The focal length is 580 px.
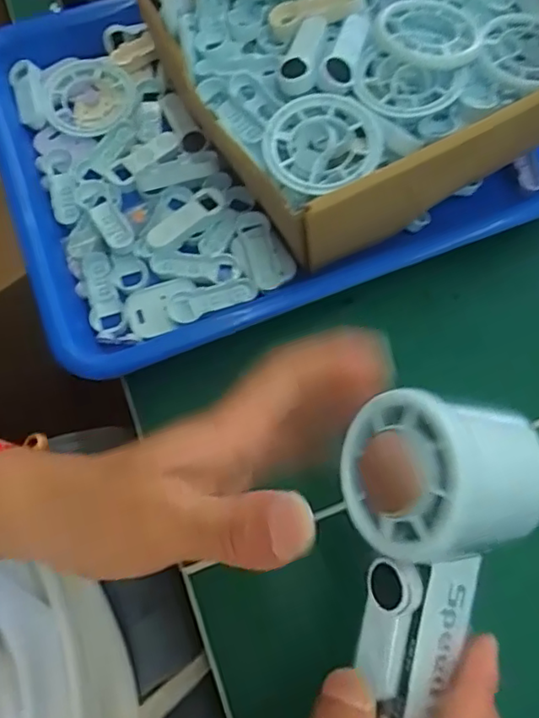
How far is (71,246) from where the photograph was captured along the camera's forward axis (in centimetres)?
33.4

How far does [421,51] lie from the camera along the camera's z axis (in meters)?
0.286

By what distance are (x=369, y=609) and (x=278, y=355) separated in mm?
100

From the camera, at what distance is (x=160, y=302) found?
1.088 feet

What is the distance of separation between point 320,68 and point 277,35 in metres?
0.047

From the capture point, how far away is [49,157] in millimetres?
358

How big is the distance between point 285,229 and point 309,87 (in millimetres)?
75

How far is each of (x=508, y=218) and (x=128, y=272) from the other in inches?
8.58

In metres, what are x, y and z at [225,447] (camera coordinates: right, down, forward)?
(-0.015, 0.031, 0.207)

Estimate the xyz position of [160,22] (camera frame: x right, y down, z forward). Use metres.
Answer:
(-0.063, -0.194, 0.325)

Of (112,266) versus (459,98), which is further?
(112,266)

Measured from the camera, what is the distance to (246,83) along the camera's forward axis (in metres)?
0.302

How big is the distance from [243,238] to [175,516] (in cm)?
19.6

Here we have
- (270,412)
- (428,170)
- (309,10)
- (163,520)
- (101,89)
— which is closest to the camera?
(163,520)

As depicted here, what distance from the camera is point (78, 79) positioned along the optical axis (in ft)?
1.222

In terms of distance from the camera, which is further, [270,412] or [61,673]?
[61,673]

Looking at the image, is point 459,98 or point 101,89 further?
point 101,89

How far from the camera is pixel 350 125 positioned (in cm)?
28.8

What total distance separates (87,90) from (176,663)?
1.162 feet

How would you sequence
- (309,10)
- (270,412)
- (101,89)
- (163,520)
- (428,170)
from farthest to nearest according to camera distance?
(101,89)
(309,10)
(428,170)
(270,412)
(163,520)

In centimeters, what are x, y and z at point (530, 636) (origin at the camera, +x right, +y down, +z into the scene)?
(13.2, 14.0, 30.3)

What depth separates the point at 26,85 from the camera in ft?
1.212

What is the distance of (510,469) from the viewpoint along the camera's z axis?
0.201m
